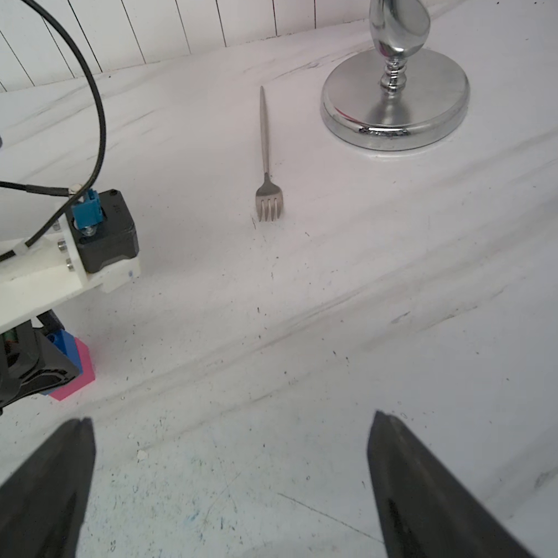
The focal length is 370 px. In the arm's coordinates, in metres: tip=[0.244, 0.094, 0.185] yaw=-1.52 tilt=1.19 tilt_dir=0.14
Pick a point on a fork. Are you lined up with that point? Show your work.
Fork: at (270, 196)
Going straight down, the gripper lands at: (291, 517)
Offset right in the image ≈ 0.003 m
Offset up in the image ≈ 0.237 m
Image right, in the arm's axes = (cos(yaw), sin(yaw)) = (cos(-1.52), sin(-1.52)) = (0.051, -0.999)
Image up, in the arm's axes = (-sin(yaw), cos(yaw)) = (0.999, 0.051)
Move = offset right × image right + offset up × image up = 0.003 × (0.051, -0.999) + 0.237 × (0.999, 0.051) = (0.237, 0.009) m
Target = tip + move = (0.244, 0.094) + (0.237, 0.009) = (0.481, 0.103) m
Length of the move = √(0.237² + 0.009²) = 0.237 m
Lined up (within 0.02 m)? 0.237 ≥ 0.02, so no
